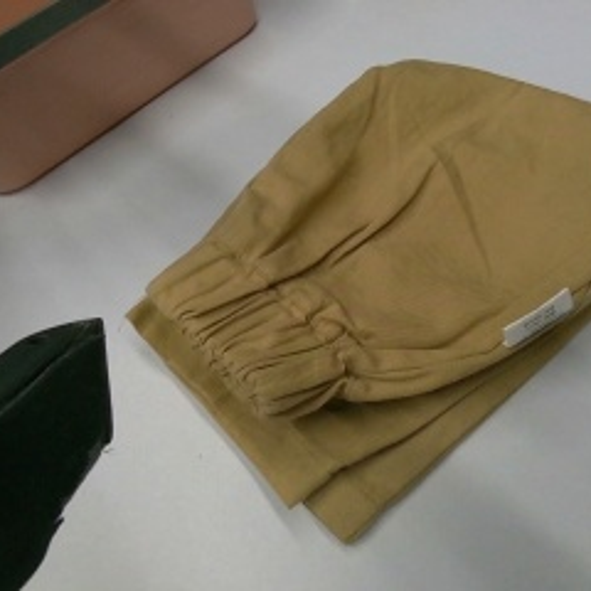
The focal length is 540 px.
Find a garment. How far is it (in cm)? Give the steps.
Location: (427, 240)
Opposite edges: (229, 430), (577, 99)
Size in the image = √((577 − 229)² + (430 − 99)²) = 480 px
True size ≈ 21.7 cm
Distance = focal length × true size / size in the image = 540 × 21.7 / 480 = 24.4 cm
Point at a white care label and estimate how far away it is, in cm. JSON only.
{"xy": [550, 313], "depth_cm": 17.7}
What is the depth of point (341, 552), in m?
0.184
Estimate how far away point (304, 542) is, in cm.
18.9
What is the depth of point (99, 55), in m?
0.355
